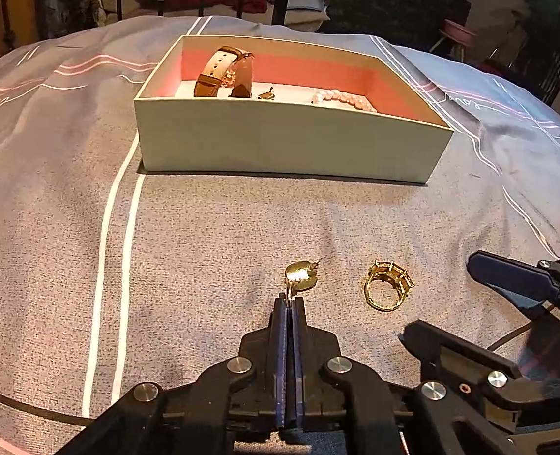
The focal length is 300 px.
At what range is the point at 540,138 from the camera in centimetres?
31.9

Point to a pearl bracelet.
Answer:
[345, 98]

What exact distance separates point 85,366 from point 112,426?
2.07 inches

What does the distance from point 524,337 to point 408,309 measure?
0.077 metres

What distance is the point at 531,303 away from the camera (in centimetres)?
12.7

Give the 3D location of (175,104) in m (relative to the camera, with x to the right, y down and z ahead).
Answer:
(-0.055, -0.064, 0.142)

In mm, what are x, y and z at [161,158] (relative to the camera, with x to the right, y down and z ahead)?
(-71, -41, 167)

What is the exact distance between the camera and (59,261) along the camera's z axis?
0.117m

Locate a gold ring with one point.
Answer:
(387, 285)

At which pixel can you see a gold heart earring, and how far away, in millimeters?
(301, 275), 138 millimeters

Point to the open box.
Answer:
(290, 144)

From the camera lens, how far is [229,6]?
105.7cm

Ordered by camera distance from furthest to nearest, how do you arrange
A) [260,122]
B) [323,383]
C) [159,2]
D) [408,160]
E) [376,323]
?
[159,2], [408,160], [260,122], [376,323], [323,383]

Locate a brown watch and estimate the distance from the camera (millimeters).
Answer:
(217, 71), 176 millimeters

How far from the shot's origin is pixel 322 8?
1184 mm

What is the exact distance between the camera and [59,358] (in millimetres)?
89

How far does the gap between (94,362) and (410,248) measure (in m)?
0.165

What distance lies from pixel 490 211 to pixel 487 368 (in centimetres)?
14.8

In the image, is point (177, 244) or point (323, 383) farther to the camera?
point (177, 244)

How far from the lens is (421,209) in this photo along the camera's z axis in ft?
0.603

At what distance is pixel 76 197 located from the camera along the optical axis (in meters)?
0.142

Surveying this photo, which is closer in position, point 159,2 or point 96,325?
point 96,325
